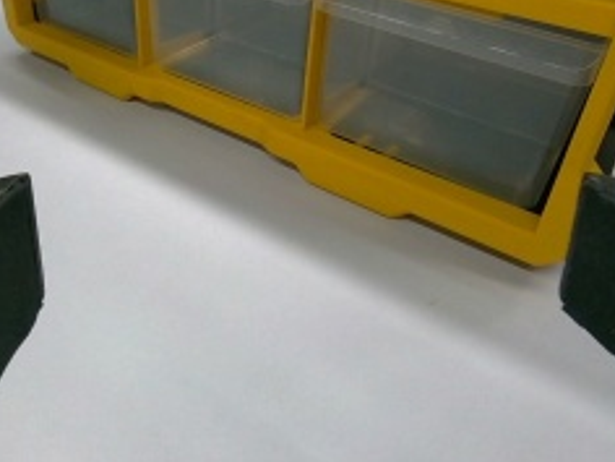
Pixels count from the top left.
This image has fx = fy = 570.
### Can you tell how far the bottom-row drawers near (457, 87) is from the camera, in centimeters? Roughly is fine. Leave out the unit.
25

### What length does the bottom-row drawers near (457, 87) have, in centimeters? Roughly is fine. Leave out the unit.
11

